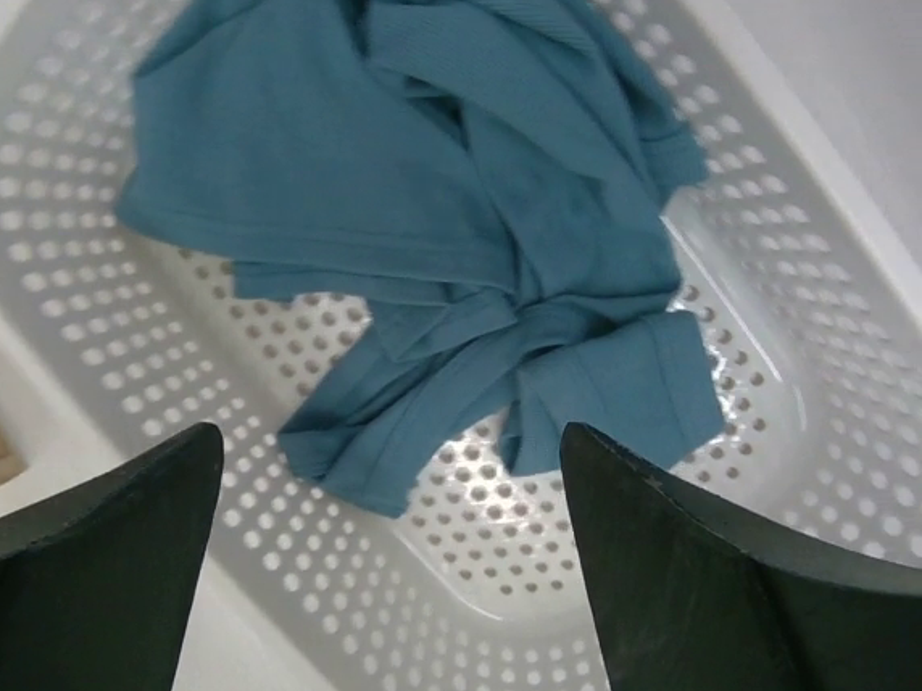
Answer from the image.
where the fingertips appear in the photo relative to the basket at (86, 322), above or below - Below.
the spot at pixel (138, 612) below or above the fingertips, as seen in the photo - Below.
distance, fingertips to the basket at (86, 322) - 155 mm.
